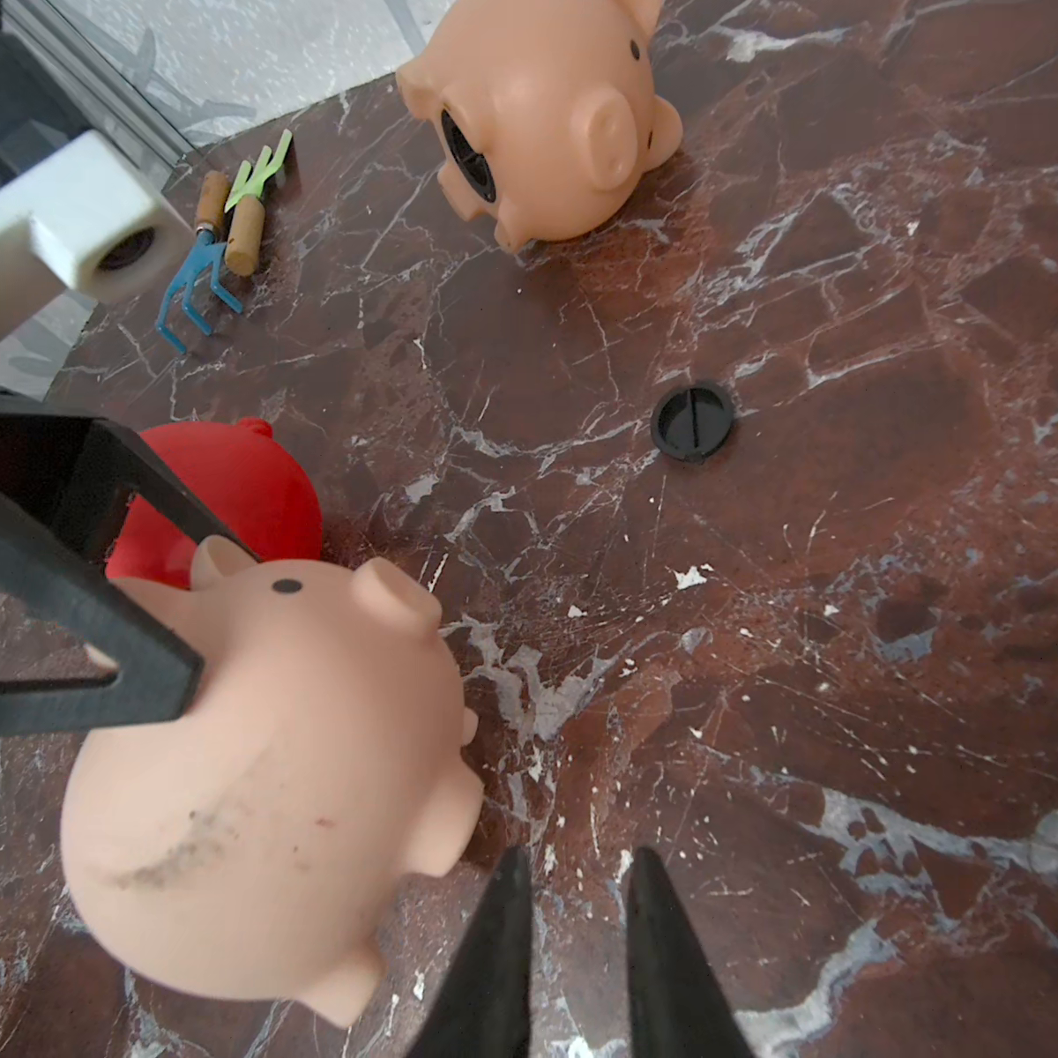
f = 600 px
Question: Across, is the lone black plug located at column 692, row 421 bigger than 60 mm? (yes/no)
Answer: no

